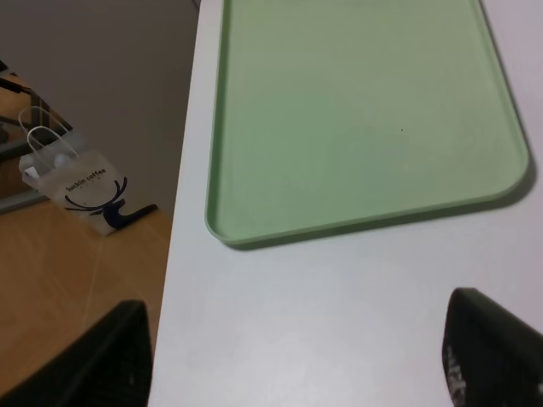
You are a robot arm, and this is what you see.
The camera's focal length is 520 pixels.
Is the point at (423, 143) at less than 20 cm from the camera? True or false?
False
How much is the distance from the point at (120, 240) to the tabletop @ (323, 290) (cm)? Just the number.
132.1
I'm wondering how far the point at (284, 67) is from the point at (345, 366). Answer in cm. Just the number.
30.6
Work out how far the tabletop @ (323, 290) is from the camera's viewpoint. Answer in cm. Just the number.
39.6
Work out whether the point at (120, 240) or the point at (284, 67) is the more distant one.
point at (120, 240)
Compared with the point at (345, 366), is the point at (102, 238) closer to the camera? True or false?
False
